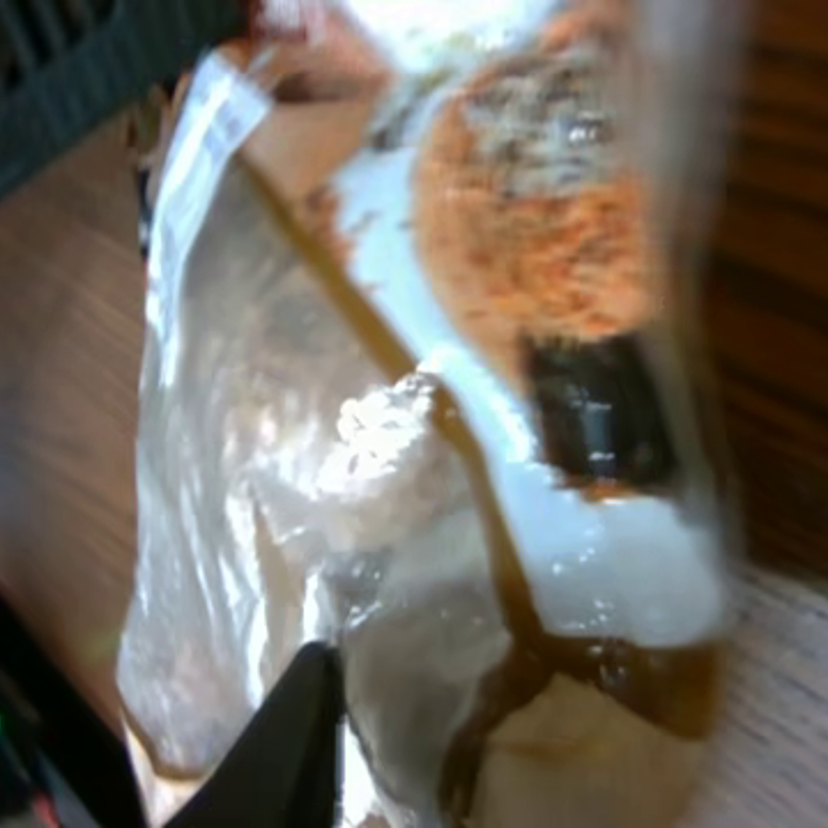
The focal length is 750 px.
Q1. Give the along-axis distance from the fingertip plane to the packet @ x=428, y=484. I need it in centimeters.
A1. 1.8 cm

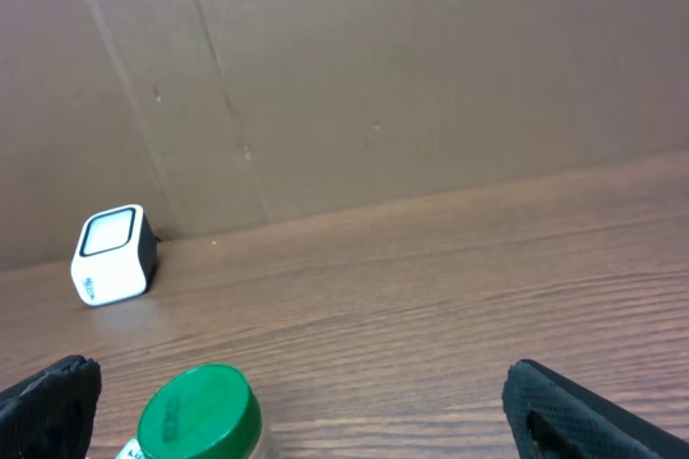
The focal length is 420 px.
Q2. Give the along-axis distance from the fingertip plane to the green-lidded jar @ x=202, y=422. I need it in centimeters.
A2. 8.7 cm

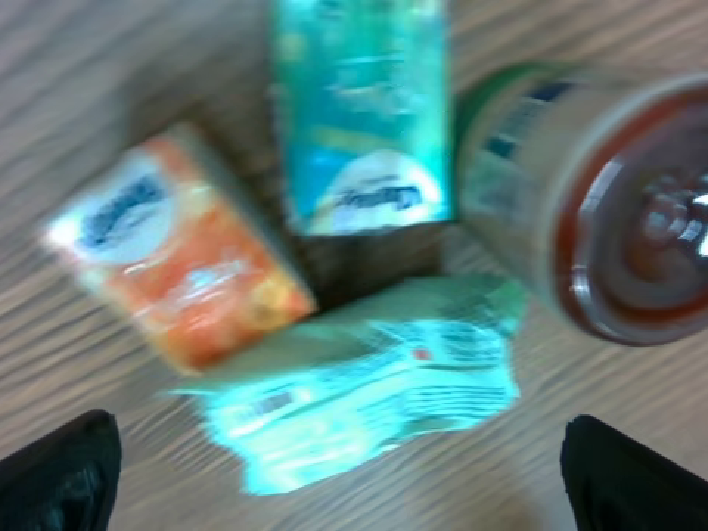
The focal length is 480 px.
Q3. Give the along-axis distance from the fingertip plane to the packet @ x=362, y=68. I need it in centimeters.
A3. 7.0 cm

